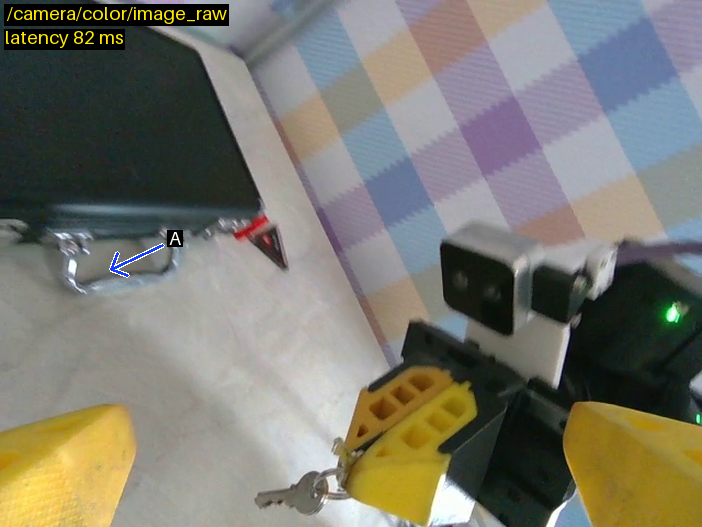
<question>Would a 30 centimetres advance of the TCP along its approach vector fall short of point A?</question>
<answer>No</answer>
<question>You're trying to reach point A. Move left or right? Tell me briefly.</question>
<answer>Measured against the claw, point A lies left.</answer>
